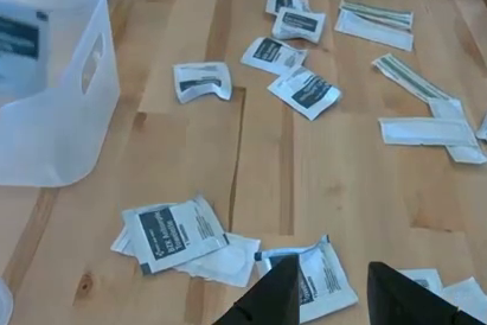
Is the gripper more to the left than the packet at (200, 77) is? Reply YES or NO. NO
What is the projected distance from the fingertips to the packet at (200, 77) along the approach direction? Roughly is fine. 0.27 meters
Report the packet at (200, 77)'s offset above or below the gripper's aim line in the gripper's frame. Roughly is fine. 0.05 meters up
